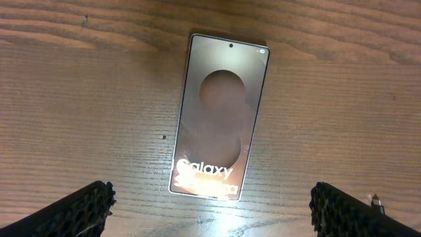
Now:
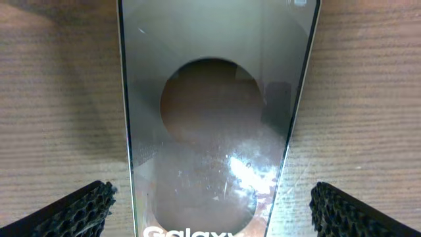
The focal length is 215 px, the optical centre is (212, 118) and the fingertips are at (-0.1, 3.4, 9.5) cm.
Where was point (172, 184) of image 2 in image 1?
[198, 132]
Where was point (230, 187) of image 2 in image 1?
[227, 138]
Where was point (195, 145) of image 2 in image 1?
[213, 110]
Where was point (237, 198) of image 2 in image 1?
[231, 144]
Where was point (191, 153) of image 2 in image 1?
[209, 116]
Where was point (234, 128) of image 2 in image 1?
[232, 103]
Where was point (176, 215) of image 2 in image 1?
[198, 152]
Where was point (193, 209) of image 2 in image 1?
[207, 149]
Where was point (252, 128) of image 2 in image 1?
[241, 104]
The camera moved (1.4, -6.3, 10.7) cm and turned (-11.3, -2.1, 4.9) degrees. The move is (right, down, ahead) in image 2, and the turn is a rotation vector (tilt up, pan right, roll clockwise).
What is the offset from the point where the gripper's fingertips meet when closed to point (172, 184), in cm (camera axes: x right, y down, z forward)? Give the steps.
In image 1: (198, 132)
Lens distortion: small
Corrected for the turn = (198, 132) rotated by (11.3, 2.1, -4.9) degrees = (205, 90)
Shift in y = 90 - 184 = -94 px
Pixels from centre = 90 - 118 = -28 px
Depth = (focal length × move down - pixels from centre × move ahead) / shift = (215 × (-6.3) - (-28) × 10.7) / (-94) = (-1354.5 - (-299.6)) / (-94) = -1054.9 / (-94) = 11.2 cm
Right of the camera = (x - centre x) × depth / focal length = (172 - 212) × 11.2 / 215 = -2.1 cm
Down from the camera = (y - centre y) × depth / focal length = (184 - 118) × 11.2 / 215 = 3.4 cm
Offset = (right, down, depth) - fingertips = (-2.1, 3.4, 11.2) - (-0.1, 3.4, 9.5) = (-2.0, 0.0, 1.7) cm
Between the fingers? maybe
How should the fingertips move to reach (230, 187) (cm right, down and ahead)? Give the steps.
In image 1: (227, 138)
Lens distortion: small
Corrected for the turn = (227, 138) rotated by (11.3, 2.1, -4.9) degrees = (235, 94)
Shift in y = 94 - 187 = -93 px
Pixels from centre = 94 - 118 = -24 px
Depth = (focal length × move down - pixels from centre × move ahead) / shift = (215 × (-6.3) - (-24) × 10.7) / (-93) = (-1354.5 - (-256.8)) / (-93) = -1097.7 / (-93) = 11.8 cm
Right of the camera = (x - centre x) × depth / focal length = (230 - 212) × 11.8 / 215 = 1.0 cm
Down from the camera = (y - centre y) × depth / focal length = (187 - 118) × 11.8 / 215 = 3.8 cm
Offset = (right, down, depth) - fingertips = (1.0, 3.8, 11.8) - (-0.1, 3.4, 9.5) = (1.1, 0.4, 2.3) cm
Between the fingers? no
